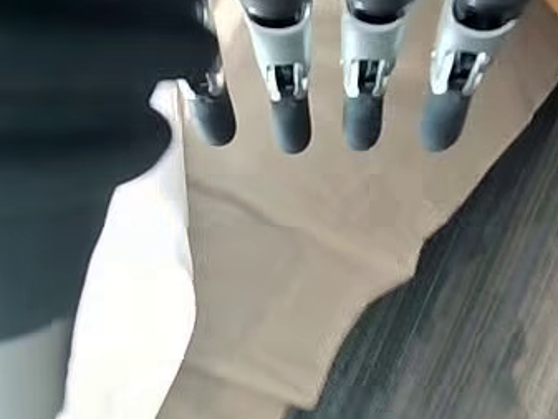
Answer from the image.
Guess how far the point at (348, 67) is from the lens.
~0.150 meters

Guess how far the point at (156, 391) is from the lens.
~0.500 meters

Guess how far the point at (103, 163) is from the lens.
~0.065 meters

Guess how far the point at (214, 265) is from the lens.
~0.549 meters

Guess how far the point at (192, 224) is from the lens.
~0.543 meters

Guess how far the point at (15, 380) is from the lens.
~0.073 meters

